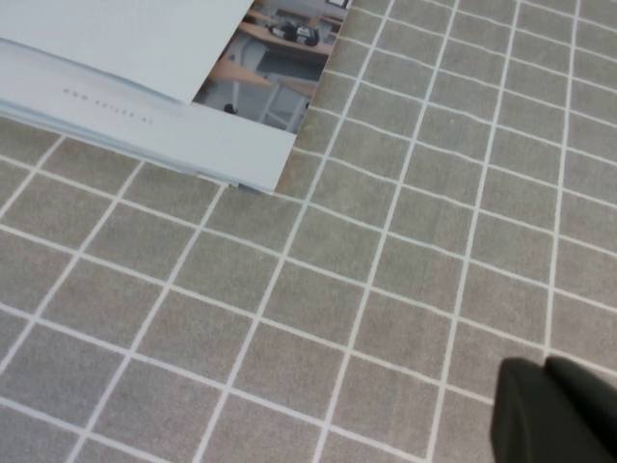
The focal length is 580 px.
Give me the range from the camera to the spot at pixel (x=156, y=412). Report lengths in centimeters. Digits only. 25.9
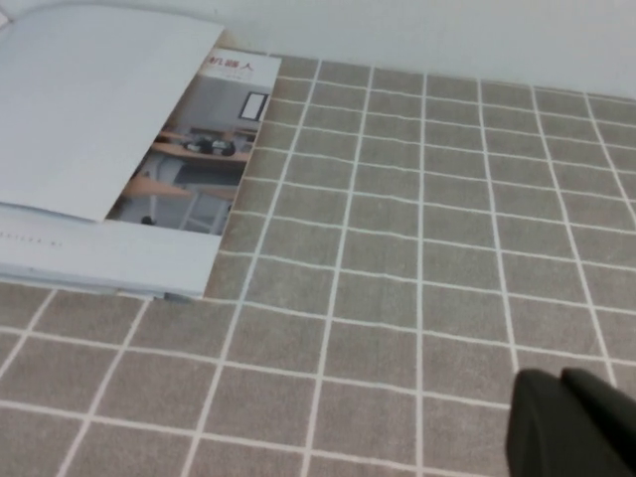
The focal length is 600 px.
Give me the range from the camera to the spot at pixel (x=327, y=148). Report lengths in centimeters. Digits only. 44.4
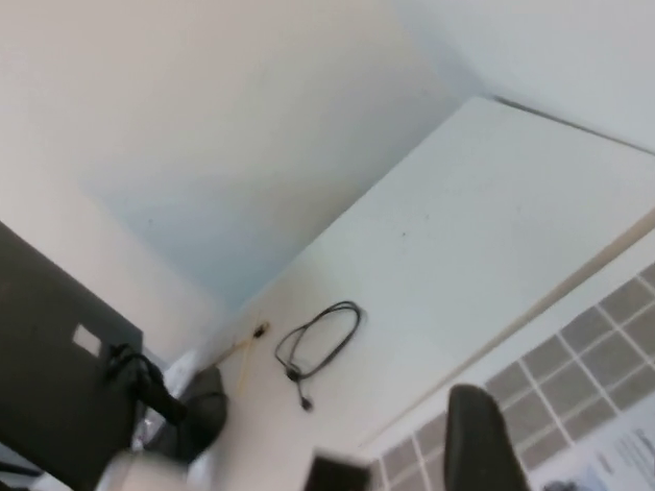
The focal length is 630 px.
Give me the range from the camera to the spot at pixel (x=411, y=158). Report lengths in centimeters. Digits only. 109.7
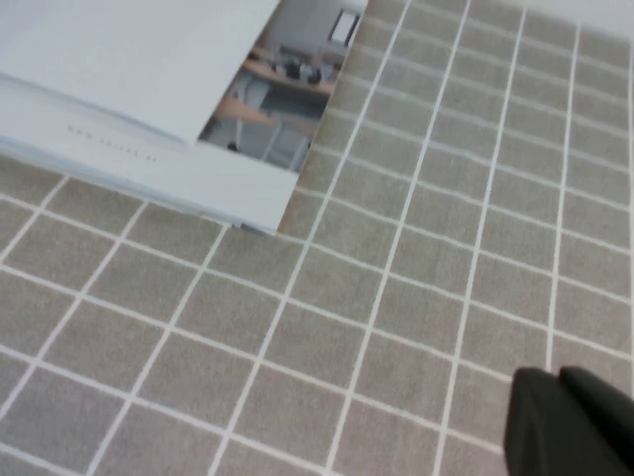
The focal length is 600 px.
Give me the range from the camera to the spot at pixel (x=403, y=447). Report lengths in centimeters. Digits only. 28.6
